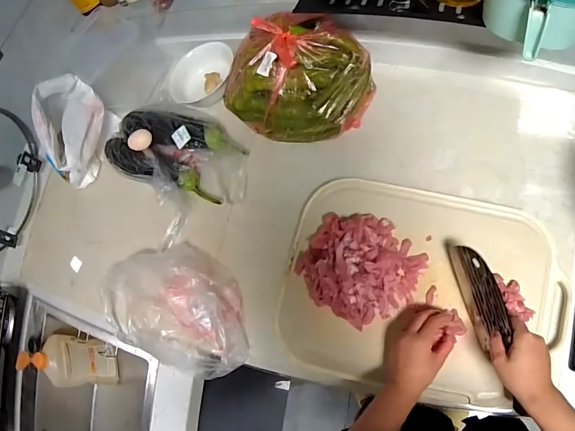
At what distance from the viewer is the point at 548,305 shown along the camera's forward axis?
52.3cm

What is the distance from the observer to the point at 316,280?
1.972ft

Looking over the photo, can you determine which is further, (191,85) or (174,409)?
(191,85)

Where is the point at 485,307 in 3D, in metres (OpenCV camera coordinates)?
(0.259, 0.123, 0.496)

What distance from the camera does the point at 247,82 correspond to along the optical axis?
2.240 ft

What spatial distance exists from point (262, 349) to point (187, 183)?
33.4cm

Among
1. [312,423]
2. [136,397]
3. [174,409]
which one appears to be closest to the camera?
[174,409]

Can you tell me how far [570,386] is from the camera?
0.48 meters

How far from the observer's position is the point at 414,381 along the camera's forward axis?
0.49m

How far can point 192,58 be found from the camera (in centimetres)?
84.0

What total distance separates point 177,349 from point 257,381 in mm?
720

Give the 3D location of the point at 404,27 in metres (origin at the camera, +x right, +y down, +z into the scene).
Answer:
(0.199, -0.357, 0.700)

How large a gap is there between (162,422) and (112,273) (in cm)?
29.5

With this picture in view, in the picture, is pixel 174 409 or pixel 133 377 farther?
pixel 133 377

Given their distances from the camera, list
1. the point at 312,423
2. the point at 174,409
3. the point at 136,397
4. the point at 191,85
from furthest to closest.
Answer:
the point at 312,423
the point at 136,397
the point at 191,85
the point at 174,409

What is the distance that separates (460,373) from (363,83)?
49.9cm

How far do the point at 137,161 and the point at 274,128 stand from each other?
29.7cm

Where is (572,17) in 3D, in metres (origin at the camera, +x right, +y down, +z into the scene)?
(0.314, -0.245, 0.361)

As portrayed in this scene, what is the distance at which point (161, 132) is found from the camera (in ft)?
2.68

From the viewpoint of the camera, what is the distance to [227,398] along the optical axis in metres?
1.23

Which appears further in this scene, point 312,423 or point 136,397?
point 312,423

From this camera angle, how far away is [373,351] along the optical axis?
0.59 metres

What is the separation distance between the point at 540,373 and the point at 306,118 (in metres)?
0.52
